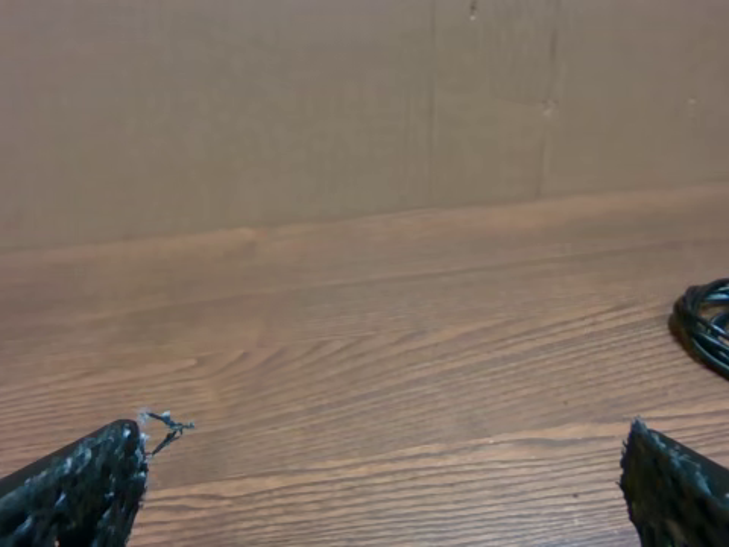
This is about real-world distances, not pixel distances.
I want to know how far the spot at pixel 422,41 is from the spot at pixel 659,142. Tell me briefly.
Around 34.8 cm.

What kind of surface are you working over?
A brown wood-grain tabletop or similar flat surface

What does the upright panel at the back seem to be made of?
Brown cardboard, by the look of it

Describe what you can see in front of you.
I see a mostly empty brown surface with a wood grain, and a plain brown panel standing behind it. A coil of black cable lies at the right edge, partly out of view. Two dark, rough-looking gripper tips reach in from the lower corners, and the left one has some frayed strands sticking out.

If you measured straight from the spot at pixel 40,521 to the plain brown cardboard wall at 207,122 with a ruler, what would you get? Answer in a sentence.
That's roughly 54.4 cm.

